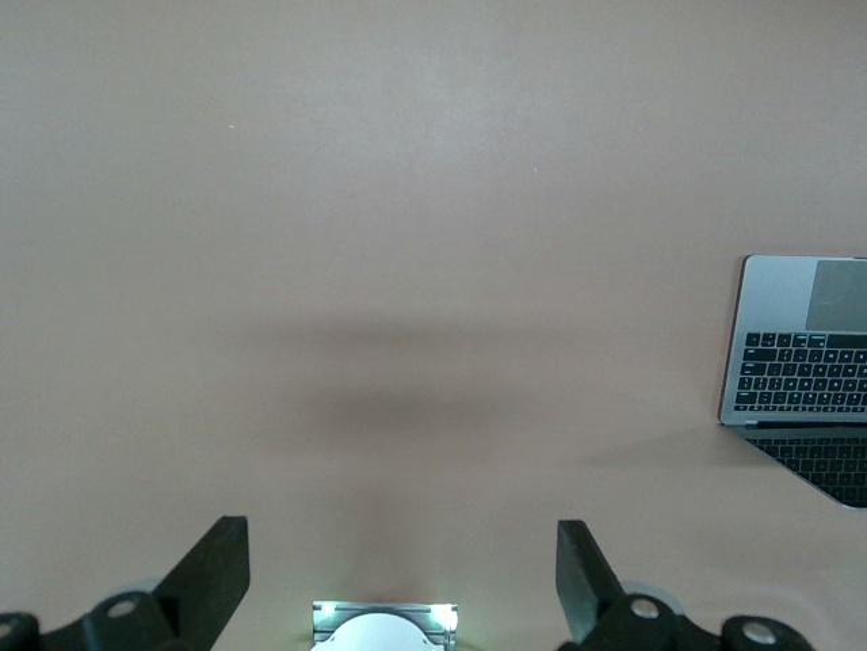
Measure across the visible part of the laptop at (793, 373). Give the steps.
True size ≈ 24.5 cm
Edges: (793, 257), (793, 471)
Apparent size = 471 − 257 = 214 px
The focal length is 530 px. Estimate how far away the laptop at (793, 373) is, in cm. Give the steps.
Distance = focal length × true size / apparent size = 530 × 24.5 / 214 = 60.7 cm
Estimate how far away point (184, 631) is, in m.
0.111
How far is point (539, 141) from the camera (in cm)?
56.8
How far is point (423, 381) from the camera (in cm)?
63.0
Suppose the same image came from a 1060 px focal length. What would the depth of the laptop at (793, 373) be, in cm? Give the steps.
Distance = focal length × true size / apparent size = 1060 × 24.5 / 214 = 121.4 cm
